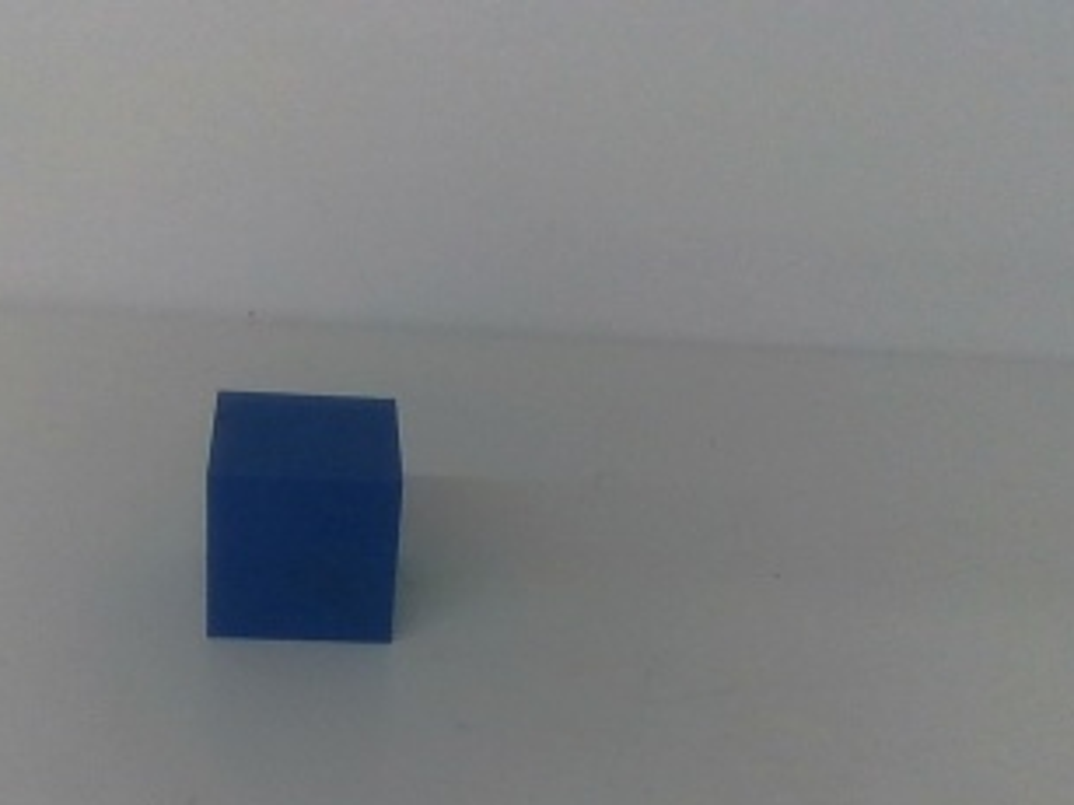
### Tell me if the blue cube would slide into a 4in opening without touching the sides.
yes

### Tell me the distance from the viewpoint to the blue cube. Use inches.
16.3in

